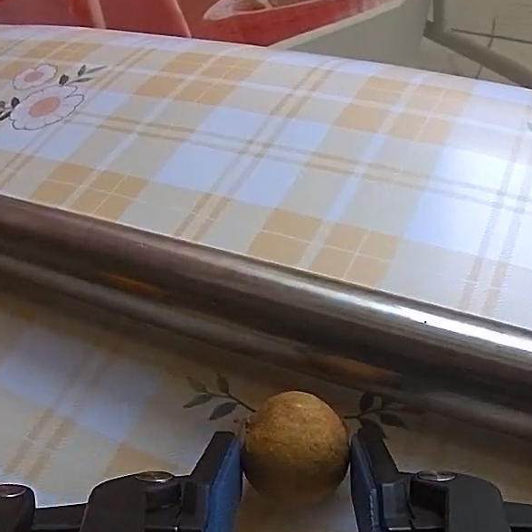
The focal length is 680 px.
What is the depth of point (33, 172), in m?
0.28
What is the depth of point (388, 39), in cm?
104.7
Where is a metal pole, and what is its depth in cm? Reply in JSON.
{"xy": [327, 324], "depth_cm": 17.6}
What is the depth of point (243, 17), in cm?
84.7
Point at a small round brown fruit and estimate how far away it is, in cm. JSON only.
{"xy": [297, 445], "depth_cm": 13.9}
